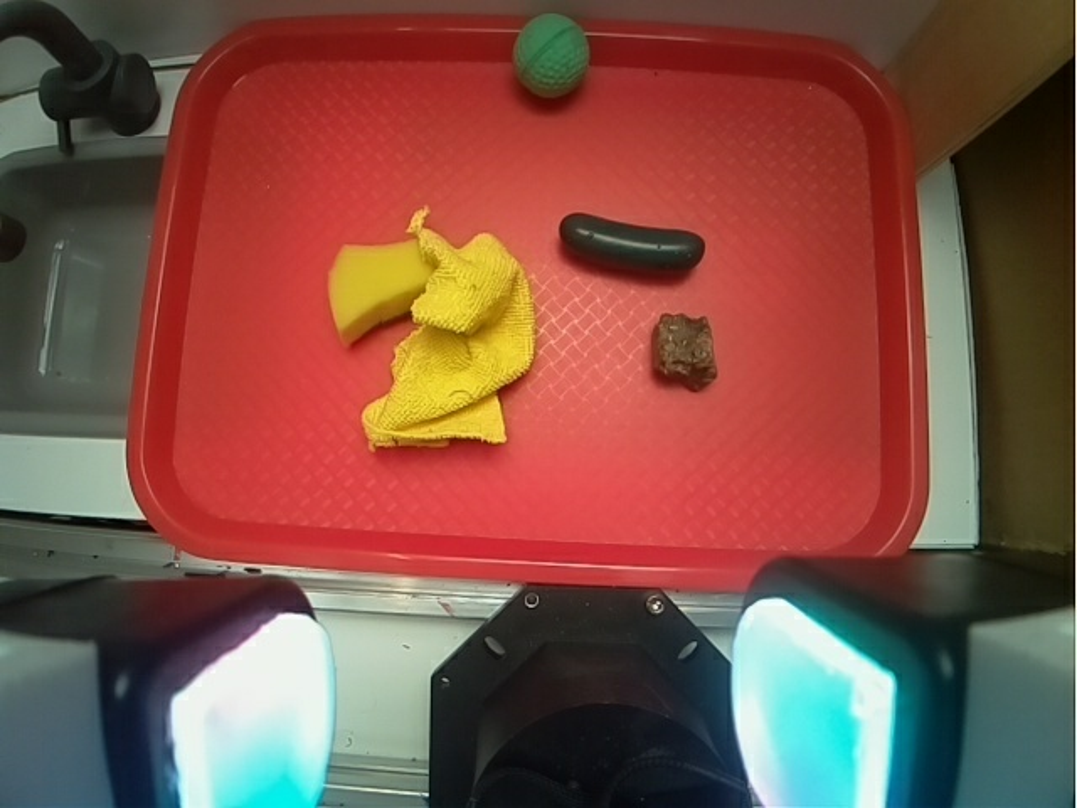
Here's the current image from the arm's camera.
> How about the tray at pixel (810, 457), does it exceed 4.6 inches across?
Yes.
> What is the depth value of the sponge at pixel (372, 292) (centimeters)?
28.0 centimeters.
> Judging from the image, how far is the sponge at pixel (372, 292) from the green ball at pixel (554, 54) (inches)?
6.1 inches.
